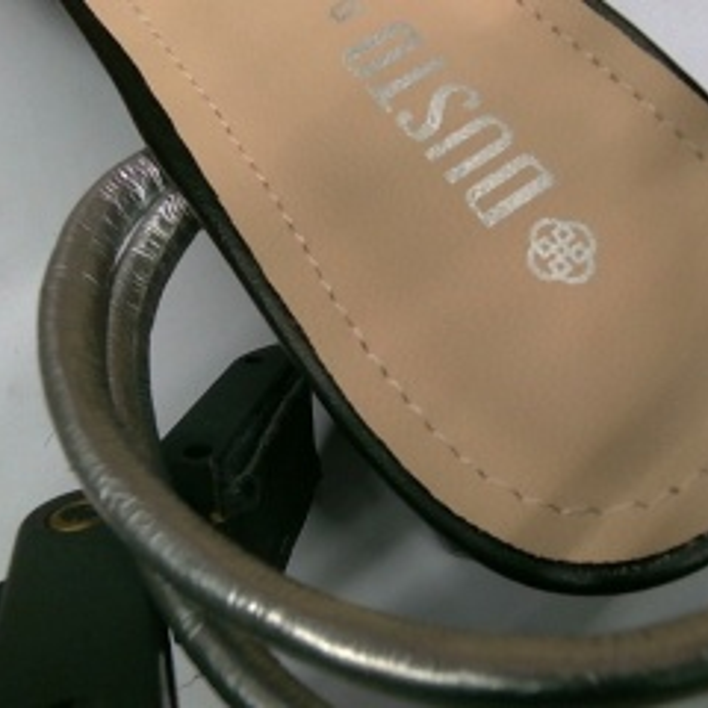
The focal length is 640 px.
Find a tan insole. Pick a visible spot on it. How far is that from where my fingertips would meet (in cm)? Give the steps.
Where the fingertips would meet: pixel (512, 390), depth ≈ 11.2 cm
Tan insole: pixel (538, 249), depth ≈ 7.3 cm
Ahead = object depth − fingertip depth = 7.3 − 11.2 = -3.9 cm
Right of the fingertips ≈ -0.1 cm
Down from the fingertips ≈ -1.9 cm
Distance = √(ahead² + right² + down²) = √((-3.9)² + (-0.1)² + (-1.9)²) = 4.3 cm
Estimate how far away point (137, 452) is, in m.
0.062
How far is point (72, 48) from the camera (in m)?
0.125
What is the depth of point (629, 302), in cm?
7.2
